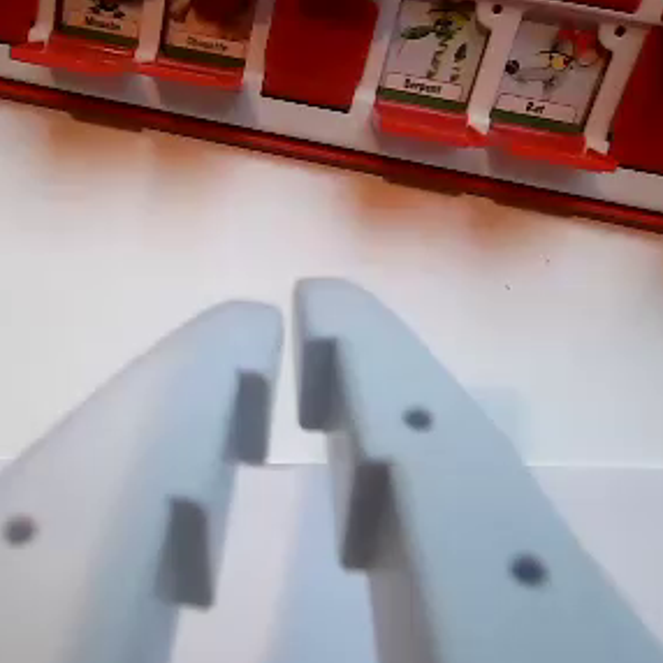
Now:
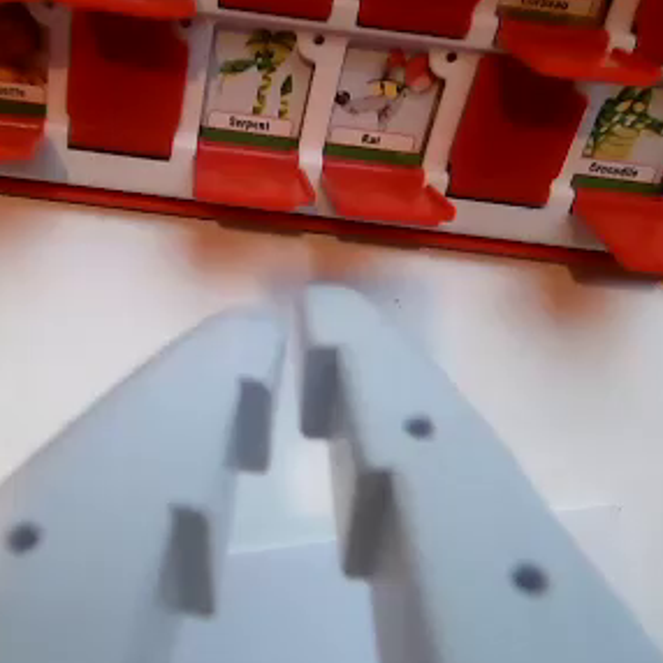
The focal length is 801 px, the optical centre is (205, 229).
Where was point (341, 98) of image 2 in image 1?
[511, 67]
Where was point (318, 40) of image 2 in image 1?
[496, 9]
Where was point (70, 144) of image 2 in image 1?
[263, 92]
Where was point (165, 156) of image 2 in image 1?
[345, 108]
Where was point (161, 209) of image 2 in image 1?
[334, 160]
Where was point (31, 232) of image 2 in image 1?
[217, 173]
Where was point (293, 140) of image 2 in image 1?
[461, 103]
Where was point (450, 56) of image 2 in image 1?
[619, 30]
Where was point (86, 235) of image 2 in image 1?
[264, 177]
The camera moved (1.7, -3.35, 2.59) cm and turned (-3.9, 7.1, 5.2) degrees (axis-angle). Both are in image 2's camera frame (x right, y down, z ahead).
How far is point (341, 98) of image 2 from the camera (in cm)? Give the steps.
In image 1: (511, 67)
Lens distortion: small
Corrected for the turn = (511, 67) rotated by (3.9, -7.1, -5.2) degrees = (388, -6)
Disparity in y = -6 - 98 = -104 px
Pixels from centre = -6 - 229 = -235 px
Depth = (focal length × move down - pixels from centre × move ahead) / disparity = (801 × (-3.35) - (-235) × 2.59) / (-104) = (-2683.35 - (-608.65)) / (-104) = -2074.7 / (-104) = 19.9 cm
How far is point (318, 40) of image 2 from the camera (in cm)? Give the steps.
In image 1: (496, 9)
Lens distortion: small
Corrected for the turn = (496, 9) rotated by (3.9, -7.1, -5.2) degrees = (370, -63)
Disparity in y = -63 - 40 = -103 px
Pixels from centre = -63 - 229 = -292 px
Depth = (focal length × move down - pixels from centre × move ahead) / disparity = (801 × (-3.35) - (-292) × 2.59) / (-103) = (-2683.35 - (-756.28)) / (-103) = -1927.07 / (-103) = 18.7 cm
